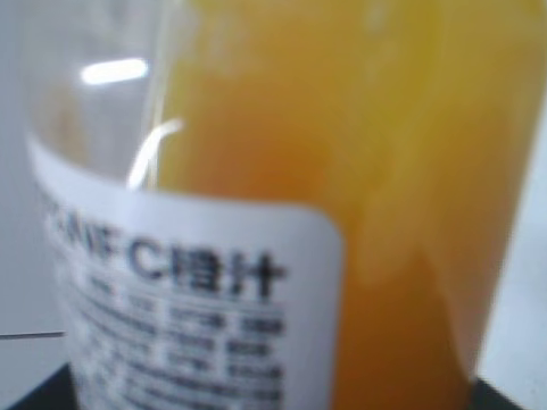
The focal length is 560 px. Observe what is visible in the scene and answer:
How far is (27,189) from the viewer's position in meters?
0.340

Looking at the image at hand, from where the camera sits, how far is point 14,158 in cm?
33.7

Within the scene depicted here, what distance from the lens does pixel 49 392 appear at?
8.5cm

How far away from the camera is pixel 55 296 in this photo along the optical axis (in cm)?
35.5

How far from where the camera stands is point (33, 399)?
0.083 metres

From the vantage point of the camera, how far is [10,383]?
1.115 feet
